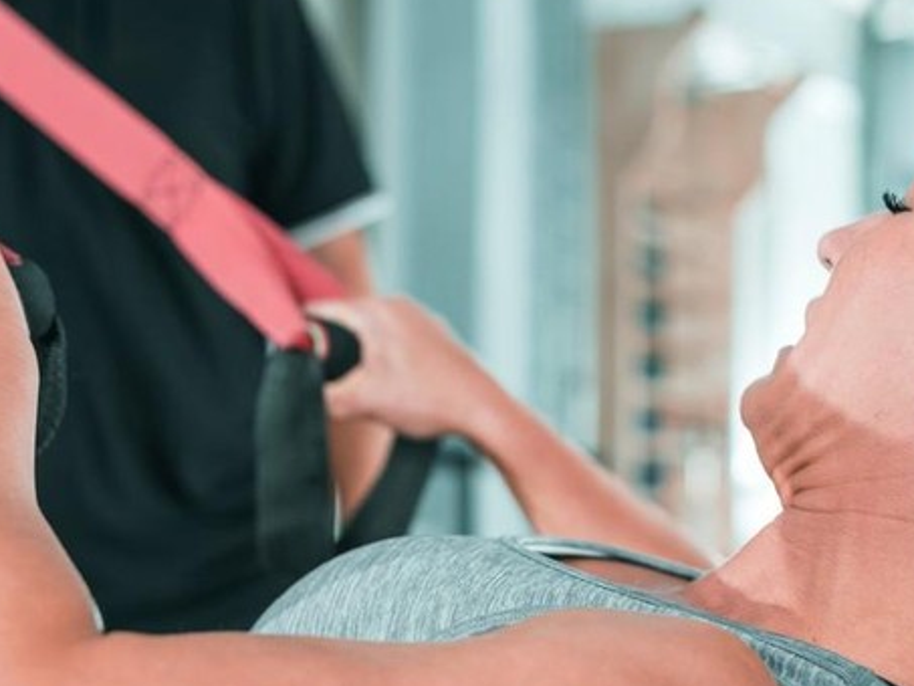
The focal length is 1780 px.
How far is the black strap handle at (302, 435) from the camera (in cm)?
109.1
